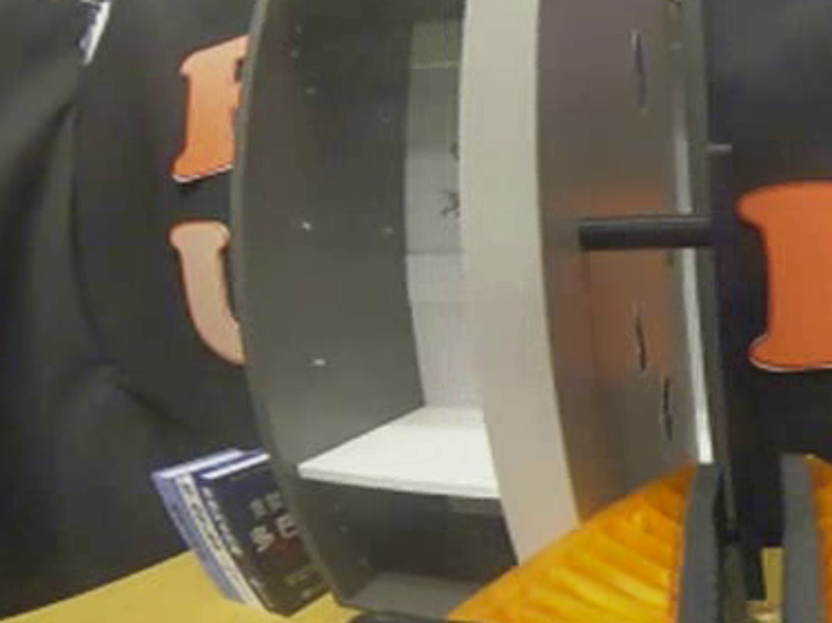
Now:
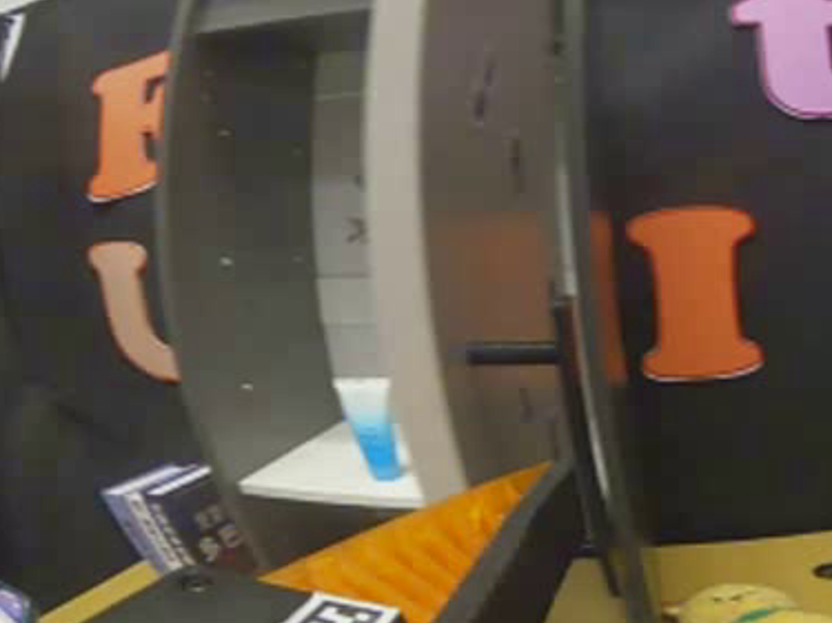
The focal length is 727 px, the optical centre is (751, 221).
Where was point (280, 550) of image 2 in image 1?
[337, 545]
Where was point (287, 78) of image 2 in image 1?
[381, 43]
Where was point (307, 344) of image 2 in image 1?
[390, 323]
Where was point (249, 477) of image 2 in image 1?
[311, 461]
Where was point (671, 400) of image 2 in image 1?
[780, 391]
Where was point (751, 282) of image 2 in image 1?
out of view
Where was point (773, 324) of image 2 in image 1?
out of view
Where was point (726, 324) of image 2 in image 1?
out of view
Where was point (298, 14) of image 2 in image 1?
out of view
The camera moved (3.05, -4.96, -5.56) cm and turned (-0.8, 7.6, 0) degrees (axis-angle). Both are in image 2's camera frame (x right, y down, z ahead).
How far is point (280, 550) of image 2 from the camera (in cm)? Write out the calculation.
Match in image 1: (337, 545)
Lens distortion: too large to triangulate
Estimated depth ≈ 56.6 cm
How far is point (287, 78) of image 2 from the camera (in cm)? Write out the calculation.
Match in image 1: (381, 43)
Lens distortion: too large to triangulate
Estimated depth ≈ 72.1 cm
